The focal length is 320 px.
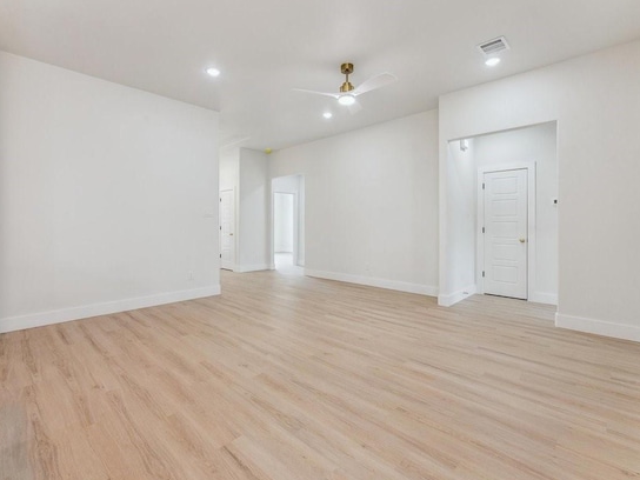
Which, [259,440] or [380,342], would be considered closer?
[259,440]

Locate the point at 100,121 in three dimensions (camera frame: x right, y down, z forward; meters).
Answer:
(-2.86, -1.54, 4.05)

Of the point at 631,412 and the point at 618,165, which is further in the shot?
the point at 618,165

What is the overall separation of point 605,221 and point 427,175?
2457 mm

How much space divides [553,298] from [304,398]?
4.56m

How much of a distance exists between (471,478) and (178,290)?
446cm

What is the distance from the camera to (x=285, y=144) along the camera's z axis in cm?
742

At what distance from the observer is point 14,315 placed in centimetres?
344

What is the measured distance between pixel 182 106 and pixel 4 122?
2153mm

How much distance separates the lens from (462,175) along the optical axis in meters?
5.29

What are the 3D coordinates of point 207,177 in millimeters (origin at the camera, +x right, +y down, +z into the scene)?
(-1859, -1040, 5194)

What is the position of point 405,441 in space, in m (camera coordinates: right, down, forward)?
(0.46, 1.10, 1.75)

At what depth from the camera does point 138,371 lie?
2.53 metres

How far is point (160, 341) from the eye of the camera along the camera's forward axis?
3.19 meters

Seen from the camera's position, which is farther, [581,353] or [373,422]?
[581,353]

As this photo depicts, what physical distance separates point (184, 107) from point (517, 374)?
5336 millimetres

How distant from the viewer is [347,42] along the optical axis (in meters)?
3.29

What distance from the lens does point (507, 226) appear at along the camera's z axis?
5.42m

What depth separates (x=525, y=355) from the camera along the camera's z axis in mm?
2967

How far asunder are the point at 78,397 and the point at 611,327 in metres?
4.92

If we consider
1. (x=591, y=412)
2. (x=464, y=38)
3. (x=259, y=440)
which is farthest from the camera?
(x=464, y=38)

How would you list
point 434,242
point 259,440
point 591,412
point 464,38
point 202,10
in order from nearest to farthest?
point 259,440 → point 591,412 → point 202,10 → point 464,38 → point 434,242

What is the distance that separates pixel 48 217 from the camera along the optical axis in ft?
12.0
